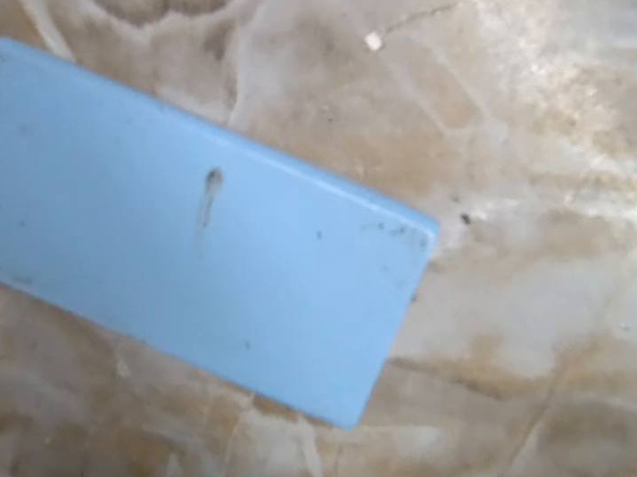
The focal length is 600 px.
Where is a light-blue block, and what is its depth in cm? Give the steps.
Location: (125, 209)
Edges: (132, 336), (220, 129)
Apparent size = sqrt((220 - 132)^2 + (336 - 129)^2) = 225 px
Real size: about 2.8 cm
Distance = focal length * real size / apparent size = 600 * 2.8 / 225 = 7.5 cm
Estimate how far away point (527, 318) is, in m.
0.089
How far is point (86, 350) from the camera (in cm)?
9.6
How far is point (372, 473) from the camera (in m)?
0.095
